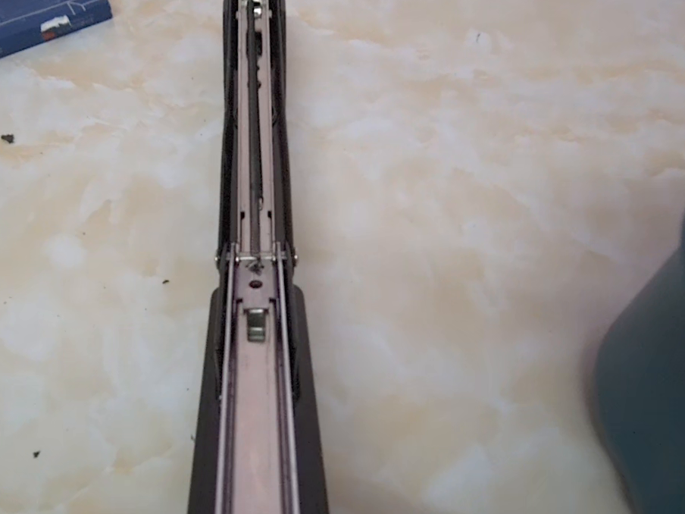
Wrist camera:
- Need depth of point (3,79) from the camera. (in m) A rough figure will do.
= 0.23
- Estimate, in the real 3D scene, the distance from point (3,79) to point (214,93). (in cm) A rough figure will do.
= 10
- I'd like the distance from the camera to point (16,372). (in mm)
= 149
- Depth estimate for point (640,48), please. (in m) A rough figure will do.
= 0.29
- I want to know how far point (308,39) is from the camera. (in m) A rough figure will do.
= 0.27
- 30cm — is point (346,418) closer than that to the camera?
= Yes
